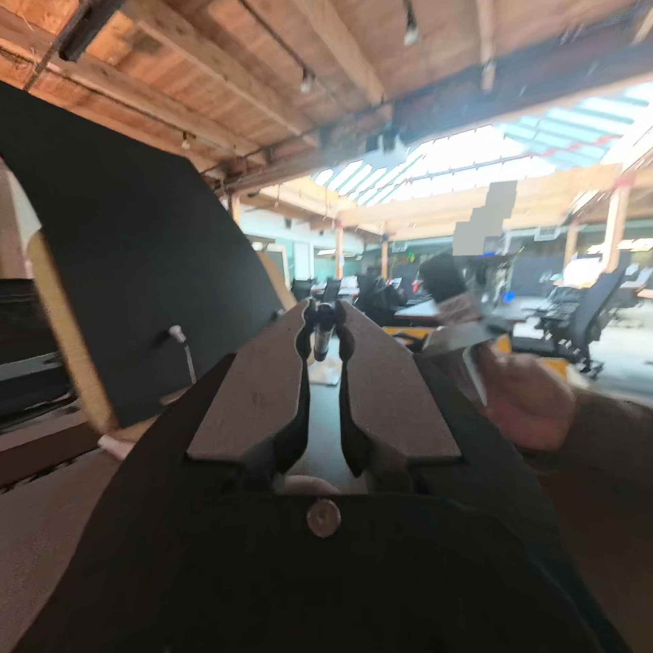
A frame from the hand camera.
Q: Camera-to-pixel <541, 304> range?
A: It's 12.8 feet away.
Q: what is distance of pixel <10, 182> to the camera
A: The depth is 11.9 feet.
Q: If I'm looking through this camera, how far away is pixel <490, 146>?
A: 15.4 feet or so.
